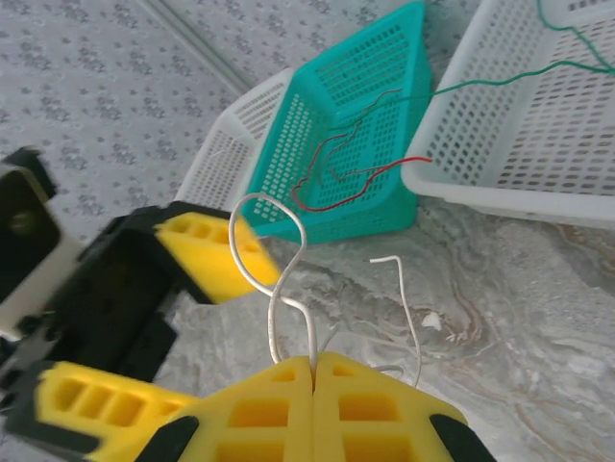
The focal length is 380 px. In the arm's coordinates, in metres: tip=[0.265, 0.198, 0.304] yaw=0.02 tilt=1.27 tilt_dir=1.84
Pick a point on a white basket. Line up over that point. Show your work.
White basket: at (500, 164)
Where the gripper would land: below the picture
Gap right in the picture ≈ 0.063 m
Gap up in the picture ≈ 0.298 m
Picture right, in the arm's axes = (cos(yaw), sin(yaw)) = (cos(0.02), sin(0.02)) = (1.000, 0.020)
Picture up, in the arm's axes = (-sin(yaw), cos(yaw)) = (-0.020, 1.000)
Move = gap right × picture right + gap up × picture up = 0.063 × (1.000, 0.020) + 0.298 × (-0.020, 1.000) = (0.057, 0.299) m
Goal = tip + move = (0.265, 0.198) + (0.057, 0.299) = (0.322, 0.497) m
Length of the move = √(0.057² + 0.299²) = 0.304 m
Already lined up (within 0.02 m)? 0.304 ≥ 0.02, so no
